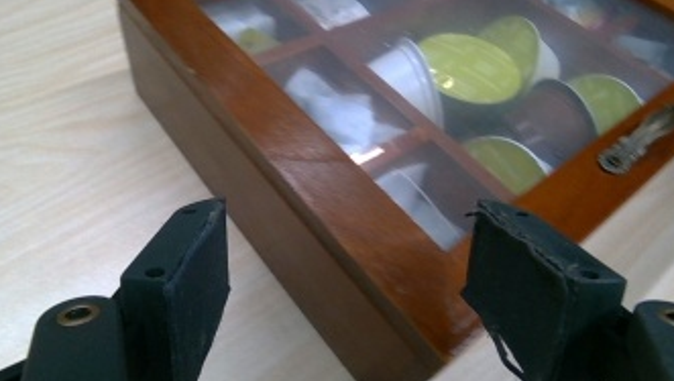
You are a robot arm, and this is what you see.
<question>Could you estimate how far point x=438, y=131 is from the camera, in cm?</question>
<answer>Approximately 17.2 centimetres.</answer>
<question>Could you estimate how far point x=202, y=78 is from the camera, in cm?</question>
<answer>Approximately 15.5 centimetres.</answer>
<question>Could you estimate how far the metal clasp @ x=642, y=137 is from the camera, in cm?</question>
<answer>Approximately 16.7 centimetres.</answer>
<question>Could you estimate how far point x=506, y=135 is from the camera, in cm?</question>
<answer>Approximately 17.7 centimetres.</answer>
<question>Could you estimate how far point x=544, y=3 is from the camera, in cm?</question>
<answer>Approximately 24.8 centimetres.</answer>
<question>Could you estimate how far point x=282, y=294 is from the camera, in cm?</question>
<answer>Approximately 17.3 centimetres.</answer>
